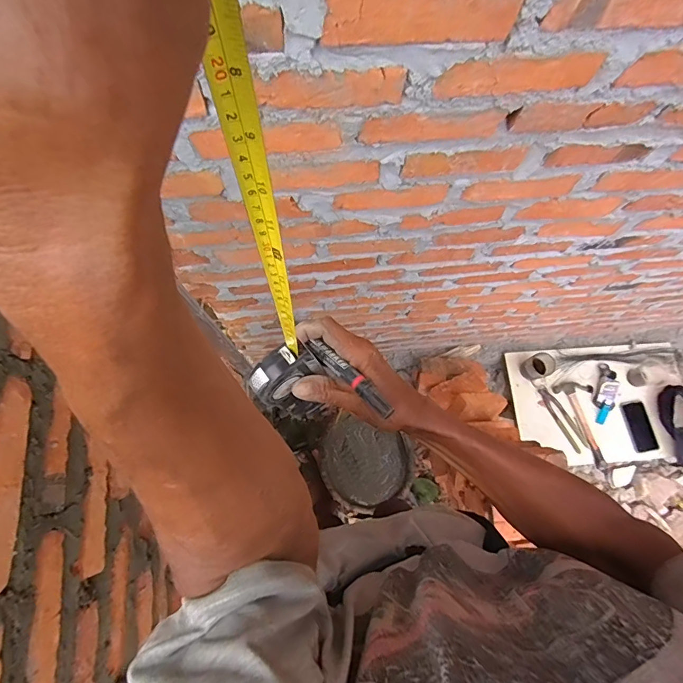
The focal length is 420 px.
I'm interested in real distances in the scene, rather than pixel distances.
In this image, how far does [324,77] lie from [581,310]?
999 millimetres

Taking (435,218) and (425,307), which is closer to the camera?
(435,218)

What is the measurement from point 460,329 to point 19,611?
108.0 centimetres

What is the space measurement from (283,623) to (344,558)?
281 mm

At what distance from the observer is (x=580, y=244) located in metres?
0.737

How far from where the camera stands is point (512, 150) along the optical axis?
496 mm

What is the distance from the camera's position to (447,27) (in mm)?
337

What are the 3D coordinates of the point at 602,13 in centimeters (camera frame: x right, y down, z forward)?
(21.2, -26.6, 34.0)

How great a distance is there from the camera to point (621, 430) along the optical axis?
128.5 cm

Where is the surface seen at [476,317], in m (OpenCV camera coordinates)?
(0.356, -0.063, 1.107)

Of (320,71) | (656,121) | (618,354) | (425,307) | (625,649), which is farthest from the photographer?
(618,354)

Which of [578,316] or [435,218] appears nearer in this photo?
[435,218]

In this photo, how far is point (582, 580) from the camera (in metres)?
0.260

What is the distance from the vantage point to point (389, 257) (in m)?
0.721

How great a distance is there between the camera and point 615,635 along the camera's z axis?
0.202m

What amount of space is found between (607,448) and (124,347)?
154.1cm

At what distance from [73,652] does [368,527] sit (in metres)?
0.310

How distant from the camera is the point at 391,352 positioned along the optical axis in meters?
1.389

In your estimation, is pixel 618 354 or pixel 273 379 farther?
pixel 618 354

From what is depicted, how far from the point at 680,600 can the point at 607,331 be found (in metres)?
1.245

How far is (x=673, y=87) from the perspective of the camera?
42.3cm

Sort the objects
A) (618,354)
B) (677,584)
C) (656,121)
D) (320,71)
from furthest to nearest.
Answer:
(618,354)
(656,121)
(320,71)
(677,584)

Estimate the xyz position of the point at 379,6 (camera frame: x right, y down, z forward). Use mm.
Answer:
(29, -252, 315)
